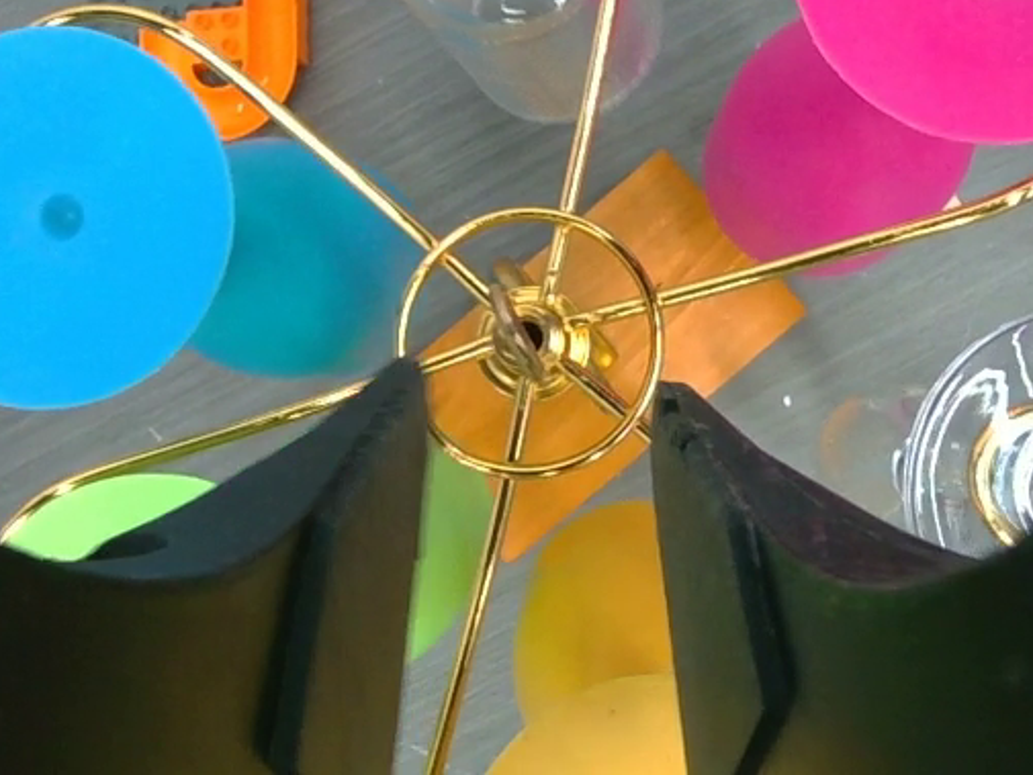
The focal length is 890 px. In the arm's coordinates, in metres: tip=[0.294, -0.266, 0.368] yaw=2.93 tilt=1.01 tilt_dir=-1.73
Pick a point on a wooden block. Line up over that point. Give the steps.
Wooden block: pixel (651, 211)
Where the gripper would land: (606, 406)
Error right in the picture ≈ 0.027 m
Error up in the picture ≈ 0.106 m
Picture right, in the arm's axes = (cos(yaw), sin(yaw)) = (cos(2.93), sin(2.93)) = (-0.978, 0.210)
Picture up, in the arm's axes = (-sin(yaw), cos(yaw)) = (-0.210, -0.978)
Move = error right · picture right + error up · picture up = 0.027 · (-0.978, 0.210) + 0.106 · (-0.210, -0.978) = (-0.049, -0.098) m
New position = tip + move = (0.294, -0.266) + (-0.049, -0.098) = (0.245, -0.364) m
Length of the move = √((-0.049)² + (-0.098)²) = 0.110 m
Already lined up (within 0.02 m)? 0.110 ≥ 0.02, so no
